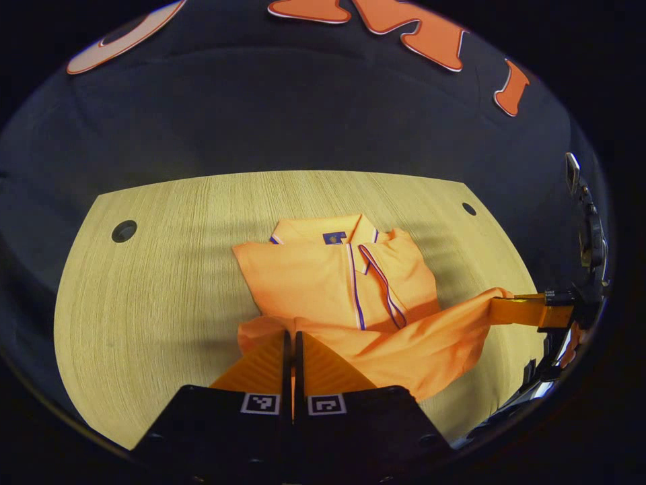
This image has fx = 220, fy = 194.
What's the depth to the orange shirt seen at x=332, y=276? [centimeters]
29.8 centimeters
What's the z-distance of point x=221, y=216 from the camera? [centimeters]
34.2 centimeters
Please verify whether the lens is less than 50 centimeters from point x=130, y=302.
yes
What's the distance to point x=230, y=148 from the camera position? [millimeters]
353 millimeters
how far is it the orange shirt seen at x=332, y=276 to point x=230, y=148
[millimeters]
327 millimeters
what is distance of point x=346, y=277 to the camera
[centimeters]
30.1 centimeters
